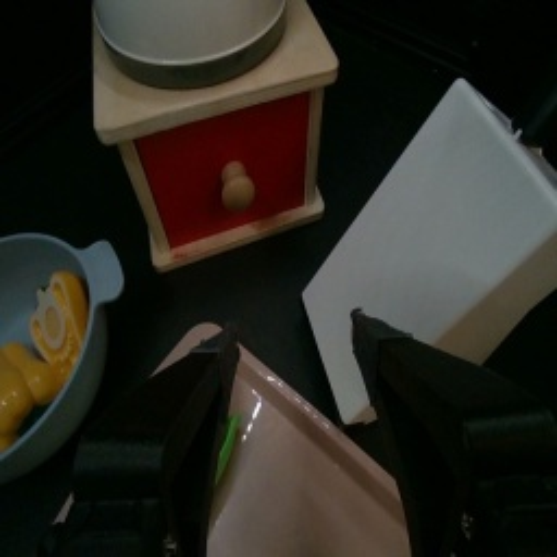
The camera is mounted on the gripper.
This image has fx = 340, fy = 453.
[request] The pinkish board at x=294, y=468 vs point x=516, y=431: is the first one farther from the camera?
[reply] Yes
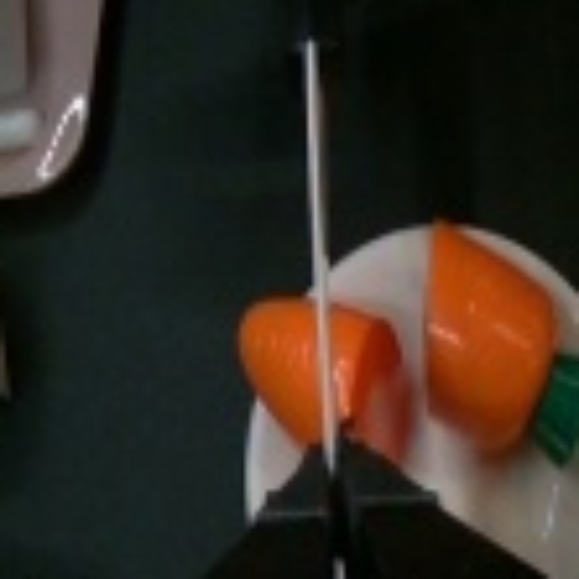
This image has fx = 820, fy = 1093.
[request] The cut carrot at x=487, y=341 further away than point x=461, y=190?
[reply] No
